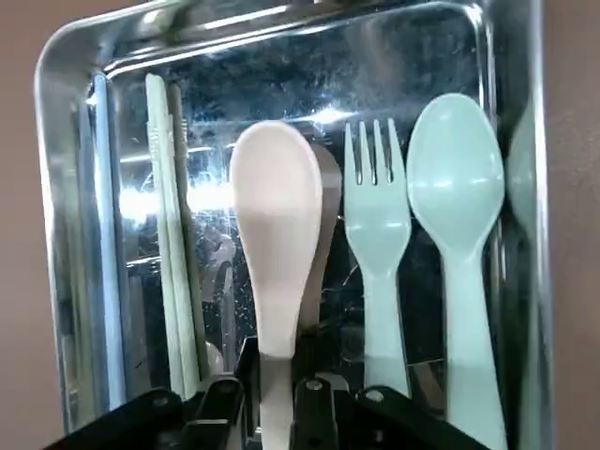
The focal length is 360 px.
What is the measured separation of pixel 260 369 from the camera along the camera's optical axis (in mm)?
133

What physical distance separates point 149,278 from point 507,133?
168mm

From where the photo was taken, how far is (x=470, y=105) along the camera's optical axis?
0.410 feet

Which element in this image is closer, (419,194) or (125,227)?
(419,194)

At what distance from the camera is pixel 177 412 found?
0.335 feet

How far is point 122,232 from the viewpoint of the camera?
18.3 cm

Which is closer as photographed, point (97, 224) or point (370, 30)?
point (370, 30)

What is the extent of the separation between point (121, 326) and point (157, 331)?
2.1 centimetres

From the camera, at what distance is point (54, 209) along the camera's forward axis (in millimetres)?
171

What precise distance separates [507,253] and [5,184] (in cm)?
25.9

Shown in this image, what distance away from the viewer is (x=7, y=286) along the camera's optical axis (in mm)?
211

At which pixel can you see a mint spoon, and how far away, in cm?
(456, 197), 12.9 cm

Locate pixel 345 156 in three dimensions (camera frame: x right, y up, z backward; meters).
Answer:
(0.018, 0.028, -0.145)

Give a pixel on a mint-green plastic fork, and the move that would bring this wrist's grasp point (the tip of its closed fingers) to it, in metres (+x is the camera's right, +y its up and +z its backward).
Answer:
(379,243), offset (0.039, 0.048, 0.016)

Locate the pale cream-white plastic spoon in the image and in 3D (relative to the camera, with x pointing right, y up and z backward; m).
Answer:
(274, 216), at (-0.010, 0.004, -0.133)

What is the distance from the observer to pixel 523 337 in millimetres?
125

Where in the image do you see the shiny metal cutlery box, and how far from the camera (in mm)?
(543, 235), 112 mm

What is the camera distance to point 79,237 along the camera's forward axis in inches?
7.07

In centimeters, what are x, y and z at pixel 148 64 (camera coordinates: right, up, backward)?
(-7.3, 7.8, -17.2)

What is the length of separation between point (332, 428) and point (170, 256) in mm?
117

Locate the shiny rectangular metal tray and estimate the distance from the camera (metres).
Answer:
(324, 235), 0.143 metres
